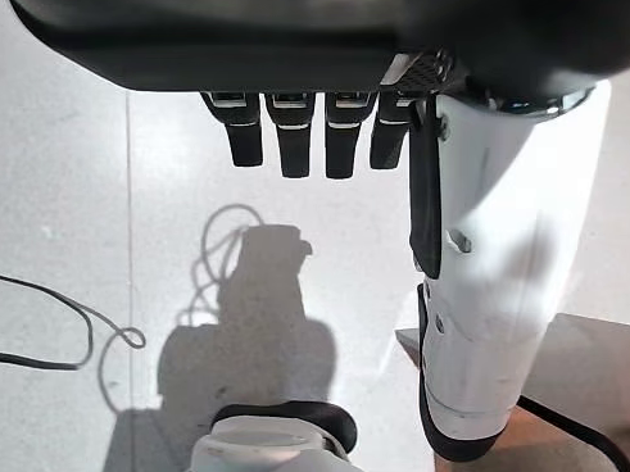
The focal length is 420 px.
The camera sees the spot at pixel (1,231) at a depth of 56.4 cm.
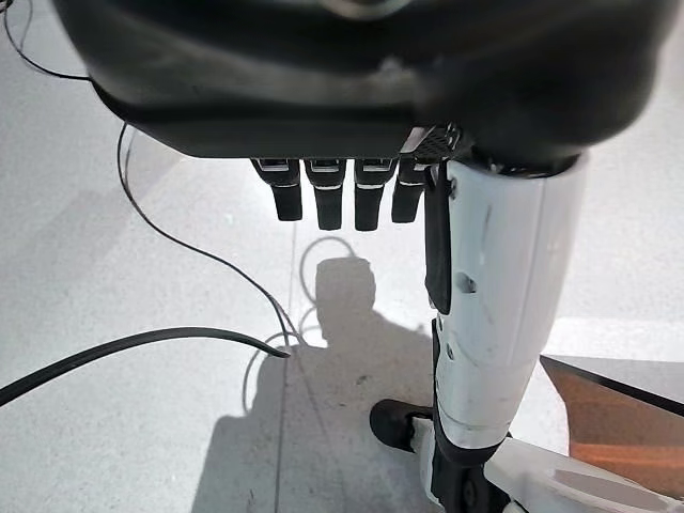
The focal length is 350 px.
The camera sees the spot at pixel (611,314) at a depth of 49.6 cm.
